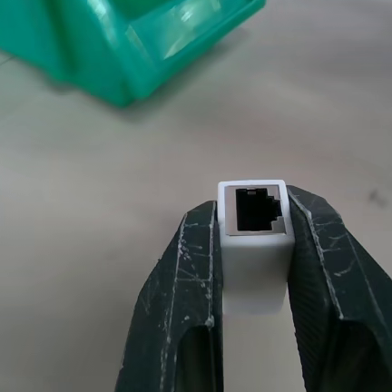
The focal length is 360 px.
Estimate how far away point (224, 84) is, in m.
0.200
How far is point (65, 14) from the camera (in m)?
0.142
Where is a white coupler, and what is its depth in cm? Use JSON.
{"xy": [252, 260], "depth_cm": 8.2}
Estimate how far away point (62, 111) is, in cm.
17.3
